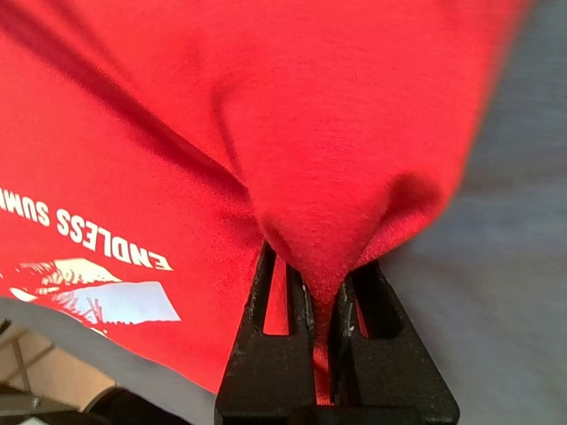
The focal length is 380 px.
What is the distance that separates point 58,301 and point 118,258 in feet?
0.212

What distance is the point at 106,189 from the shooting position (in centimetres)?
15.5

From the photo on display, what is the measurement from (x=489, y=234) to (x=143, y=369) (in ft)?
0.730

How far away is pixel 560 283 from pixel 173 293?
0.475 feet

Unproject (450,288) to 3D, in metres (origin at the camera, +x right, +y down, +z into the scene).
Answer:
(0.061, 0.028, 0.139)

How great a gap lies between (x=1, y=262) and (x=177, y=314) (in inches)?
4.68

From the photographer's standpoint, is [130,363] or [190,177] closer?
[190,177]

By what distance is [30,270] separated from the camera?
19.9cm

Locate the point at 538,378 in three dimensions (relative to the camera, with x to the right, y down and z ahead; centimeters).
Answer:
(9.4, 6.1, 14.0)

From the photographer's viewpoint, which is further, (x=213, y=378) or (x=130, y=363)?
(x=130, y=363)

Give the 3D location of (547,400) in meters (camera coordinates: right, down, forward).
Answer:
(0.099, 0.070, 0.141)

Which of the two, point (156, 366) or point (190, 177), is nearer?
point (190, 177)

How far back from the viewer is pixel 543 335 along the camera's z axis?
0.443ft

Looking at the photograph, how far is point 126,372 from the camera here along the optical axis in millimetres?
253

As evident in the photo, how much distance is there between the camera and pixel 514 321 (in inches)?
5.39

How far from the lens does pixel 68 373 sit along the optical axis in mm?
1407

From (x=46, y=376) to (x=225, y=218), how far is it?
5.458ft

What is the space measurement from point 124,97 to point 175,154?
0.028m

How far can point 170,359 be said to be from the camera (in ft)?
0.600

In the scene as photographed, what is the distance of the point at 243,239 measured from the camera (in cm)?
14.0

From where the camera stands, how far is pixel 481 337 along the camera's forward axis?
14.1 centimetres
